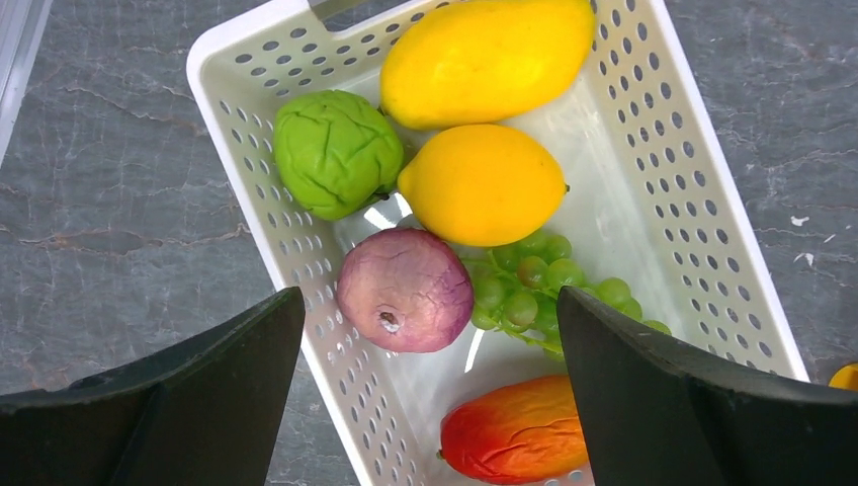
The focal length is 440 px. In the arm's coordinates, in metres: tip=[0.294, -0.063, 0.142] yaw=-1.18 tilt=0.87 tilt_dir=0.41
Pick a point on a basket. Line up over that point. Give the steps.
Basket: at (693, 204)
Going straight down, the gripper lands at: (434, 280)
Error right in the picture ~ 0.129 m
Error up in the picture ~ 0.037 m
Picture right, in the arm's axes = (cos(yaw), sin(yaw)) = (cos(-1.18), sin(-1.18)) = (0.381, -0.925)
Picture up, in the arm's axes = (-sin(yaw), cos(yaw)) = (0.925, 0.381)
Move = error right * picture right + error up * picture up = 0.129 * (0.381, -0.925) + 0.037 * (0.925, 0.381) = (0.083, -0.105) m
New position = tip + move = (0.294, -0.063) + (0.083, -0.105) = (0.377, -0.168) m
Distance to move = sqrt(0.083**2 + (-0.105)**2) = 0.134 m
Lined up to begin with (within 0.02 m)? 0.134 >= 0.02, so no
